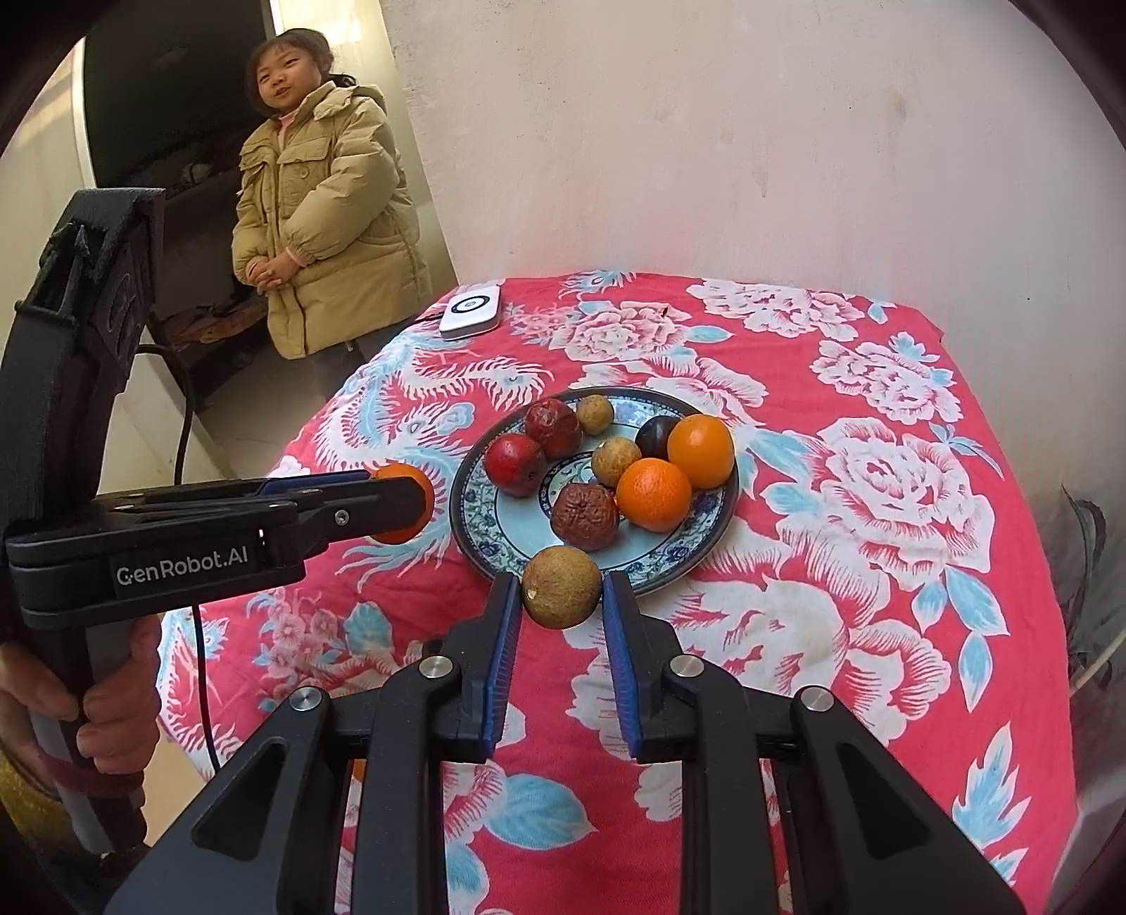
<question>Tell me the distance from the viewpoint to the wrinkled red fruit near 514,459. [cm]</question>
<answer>Roughly 22 cm</answer>
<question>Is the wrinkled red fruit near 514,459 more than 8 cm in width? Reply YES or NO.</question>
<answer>NO</answer>
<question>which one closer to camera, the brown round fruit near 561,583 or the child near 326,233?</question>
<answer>The brown round fruit</answer>
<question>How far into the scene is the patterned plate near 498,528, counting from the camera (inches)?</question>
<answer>Roughly 9 in</answer>
